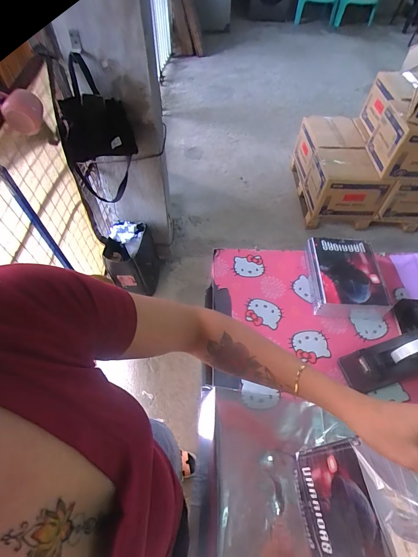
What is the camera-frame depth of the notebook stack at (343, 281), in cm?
73.1
